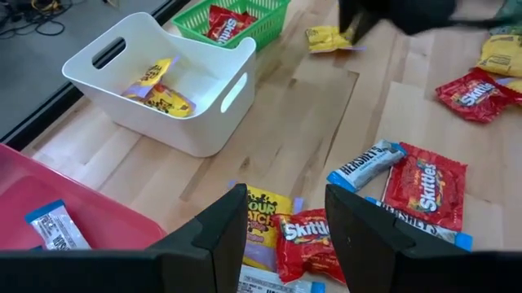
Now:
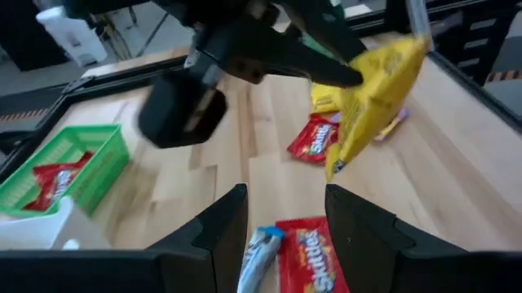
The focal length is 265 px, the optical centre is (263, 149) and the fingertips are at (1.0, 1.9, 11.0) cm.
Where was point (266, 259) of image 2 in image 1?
[384, 164]
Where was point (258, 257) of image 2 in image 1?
[380, 159]
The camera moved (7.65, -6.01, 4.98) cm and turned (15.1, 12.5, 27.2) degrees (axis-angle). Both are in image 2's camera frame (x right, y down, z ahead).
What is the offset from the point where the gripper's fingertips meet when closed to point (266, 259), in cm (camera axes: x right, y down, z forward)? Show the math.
Same point in image 1: (384, 164)
Lens distortion: small
Without the rotation = (384, 164) rotated by (-15.1, -12.5, -27.2) degrees = (333, 188)
Disparity in y = 188 - 259 = -71 px
Pixels from centre = 188 - 149 = 39 px
Depth = (focal length · move down - pixels from centre · move ahead) / disparity = (265 · (-6.01) - 39 · 4.98) / (-71) = (-1592.65 - 194.22) / (-71) = -1786.87 / (-71) = 25.2 cm
Right of the camera = (x - centre x) · depth / focal length = (266 - 263) · 25.2 / 265 = 0.3 cm
Down from the camera = (y - centre y) · depth / focal length = (259 - 149) · 25.2 / 265 = 10.5 cm
From the fingertips = (right, down, depth) - fingertips = (0.3, 10.5, 25.2) - (1.0, 1.9, 11.0) = (-0.7, 8.6, 14.2) cm
Would the fingertips close on that exact spot? no
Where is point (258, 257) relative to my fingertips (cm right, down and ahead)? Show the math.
Same point in image 1: (380, 159)
Lens distortion: small
Without the rotation = (380, 159) rotated by (-15.1, -12.5, -27.2) degrees = (327, 186)
Disparity in y = 186 - 257 = -71 px
Pixels from centre = 186 - 149 = 37 px
Depth = (focal length · move down - pixels from centre · move ahead) / disparity = (265 · (-6.01) - 37 · 4.98) / (-71) = (-1592.65 - 184.26) / (-71) = -1776.91 / (-71) = 25.0 cm
Right of the camera ≈ -0.5 cm
Down from the camera ≈ 10.3 cm
From the fingertips = (right, down, depth) - fingertips = (-0.5, 10.3, 25.0) - (1.0, 1.9, 11.0) = (-1.5, 8.4, 14.0) cm
Would the fingertips close on that exact spot? no
